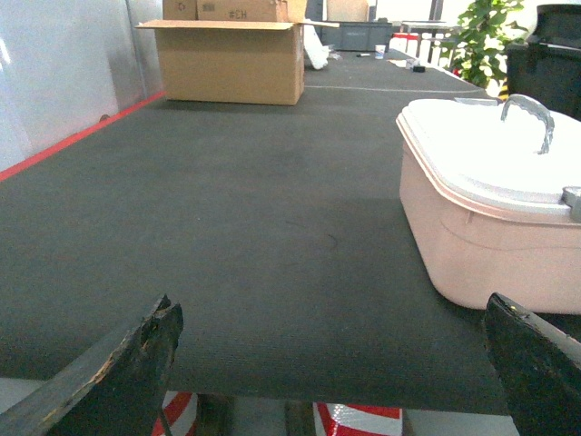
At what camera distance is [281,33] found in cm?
109.7

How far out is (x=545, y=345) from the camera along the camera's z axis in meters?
0.077

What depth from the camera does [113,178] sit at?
0.704m

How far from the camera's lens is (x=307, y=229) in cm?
54.7

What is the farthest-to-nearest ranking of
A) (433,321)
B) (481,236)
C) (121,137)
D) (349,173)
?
1. (121,137)
2. (349,173)
3. (433,321)
4. (481,236)

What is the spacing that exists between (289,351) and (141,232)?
0.300m

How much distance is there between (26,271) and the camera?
1.499 ft

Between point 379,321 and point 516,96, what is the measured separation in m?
0.313

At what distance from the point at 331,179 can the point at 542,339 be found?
2.100 feet

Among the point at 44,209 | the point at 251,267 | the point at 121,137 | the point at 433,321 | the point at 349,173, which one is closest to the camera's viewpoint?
the point at 433,321

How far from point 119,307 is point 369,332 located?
274 mm

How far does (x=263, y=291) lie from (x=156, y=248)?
0.175 meters

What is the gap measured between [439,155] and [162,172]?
55.0cm

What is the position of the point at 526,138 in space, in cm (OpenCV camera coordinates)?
(26.7, -10.2, 41.9)

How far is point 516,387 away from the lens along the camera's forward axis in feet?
0.282

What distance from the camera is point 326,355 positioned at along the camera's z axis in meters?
0.367

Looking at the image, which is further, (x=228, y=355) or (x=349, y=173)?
(x=349, y=173)

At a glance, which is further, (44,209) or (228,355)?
(44,209)

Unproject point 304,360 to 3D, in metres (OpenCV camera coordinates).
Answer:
(0.008, 0.134, 0.365)

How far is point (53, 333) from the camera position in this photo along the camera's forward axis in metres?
0.384

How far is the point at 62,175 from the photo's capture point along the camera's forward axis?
2.332ft

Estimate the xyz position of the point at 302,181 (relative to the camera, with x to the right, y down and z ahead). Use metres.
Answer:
(0.011, -0.086, 0.697)
